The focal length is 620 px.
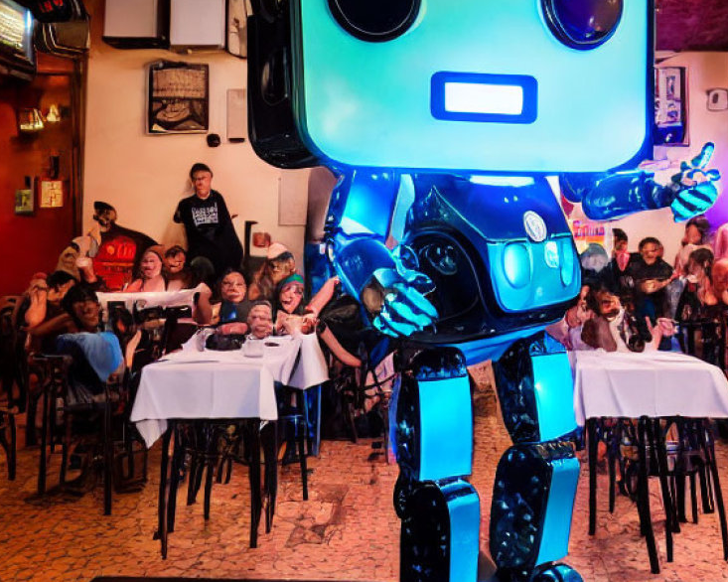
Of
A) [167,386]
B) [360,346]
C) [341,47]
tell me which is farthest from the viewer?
[360,346]

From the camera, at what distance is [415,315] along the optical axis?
4.19 feet

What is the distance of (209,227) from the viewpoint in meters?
5.43

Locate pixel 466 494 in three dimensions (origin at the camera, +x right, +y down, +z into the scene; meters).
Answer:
(0.24, 0.47, 1.43)

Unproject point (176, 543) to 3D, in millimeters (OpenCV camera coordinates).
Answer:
(-881, 1186, 2881)

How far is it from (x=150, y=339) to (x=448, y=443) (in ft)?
9.92

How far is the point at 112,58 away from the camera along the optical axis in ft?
18.6

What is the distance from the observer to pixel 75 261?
5.49 meters

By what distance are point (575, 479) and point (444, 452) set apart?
36cm

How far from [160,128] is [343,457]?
337cm

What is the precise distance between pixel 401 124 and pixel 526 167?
0.26 m

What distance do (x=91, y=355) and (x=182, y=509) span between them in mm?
1001

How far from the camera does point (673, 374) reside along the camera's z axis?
2.69 metres

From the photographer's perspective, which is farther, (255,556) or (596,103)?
(255,556)

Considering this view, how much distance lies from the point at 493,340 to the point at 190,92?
4.90m

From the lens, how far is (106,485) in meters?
3.18

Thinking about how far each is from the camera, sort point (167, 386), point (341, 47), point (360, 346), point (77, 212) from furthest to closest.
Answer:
1. point (77, 212)
2. point (360, 346)
3. point (167, 386)
4. point (341, 47)

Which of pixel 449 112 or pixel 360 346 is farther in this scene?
pixel 360 346

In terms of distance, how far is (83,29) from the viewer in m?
5.18

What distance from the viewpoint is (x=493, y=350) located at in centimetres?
156

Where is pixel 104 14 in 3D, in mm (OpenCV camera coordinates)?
(-2330, -2485, 5520)

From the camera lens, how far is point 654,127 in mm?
1300

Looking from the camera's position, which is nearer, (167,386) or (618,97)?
(618,97)
